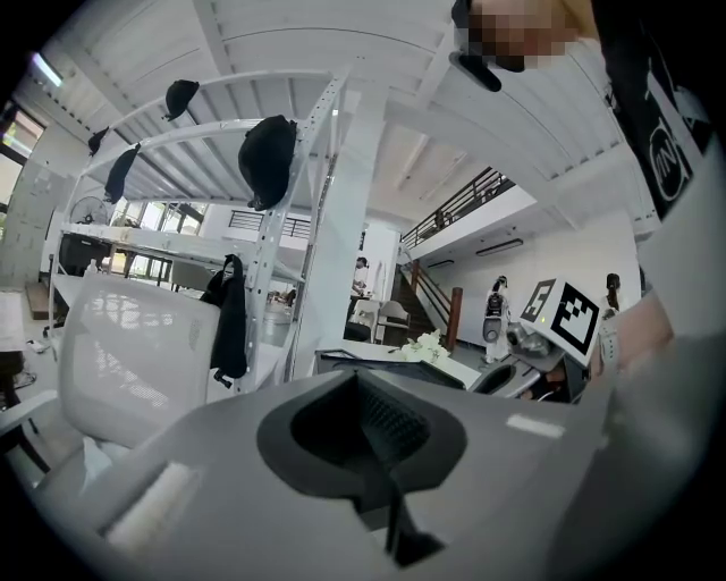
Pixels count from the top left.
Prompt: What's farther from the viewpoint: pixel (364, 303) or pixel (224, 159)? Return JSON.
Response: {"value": "pixel (364, 303)"}

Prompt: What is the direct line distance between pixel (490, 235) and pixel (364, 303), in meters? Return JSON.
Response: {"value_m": 3.08}

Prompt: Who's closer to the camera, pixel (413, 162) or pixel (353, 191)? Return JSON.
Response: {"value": "pixel (353, 191)"}

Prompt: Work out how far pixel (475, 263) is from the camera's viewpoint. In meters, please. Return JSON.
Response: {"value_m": 3.88}

